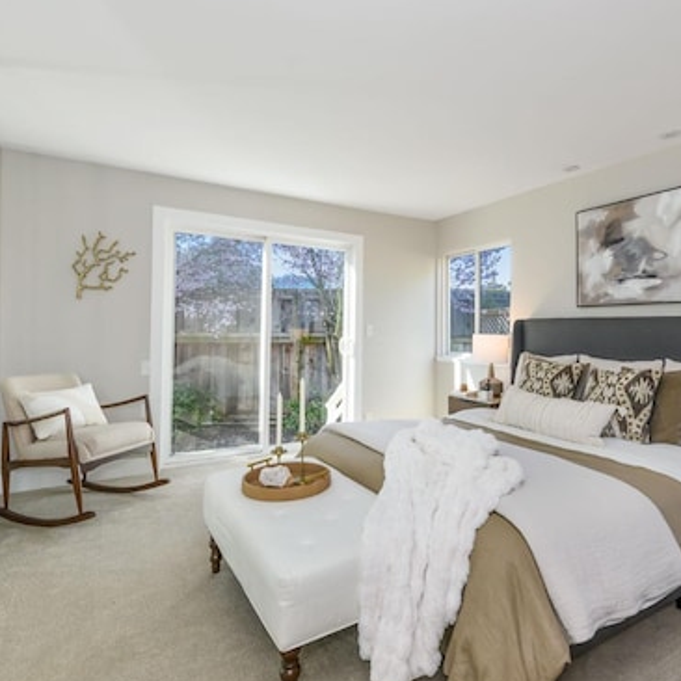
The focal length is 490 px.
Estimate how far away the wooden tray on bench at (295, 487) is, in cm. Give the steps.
Edge pixels: (241, 487), (331, 476)
True size ≈ 40.2 cm
Size in pixels = sqrt((331 - 241)^2 + (487 - 476)^2) = 91 px
Depth = focal length * true size / size in pixels = 490 * 40.2 / 91 = 216.5 cm
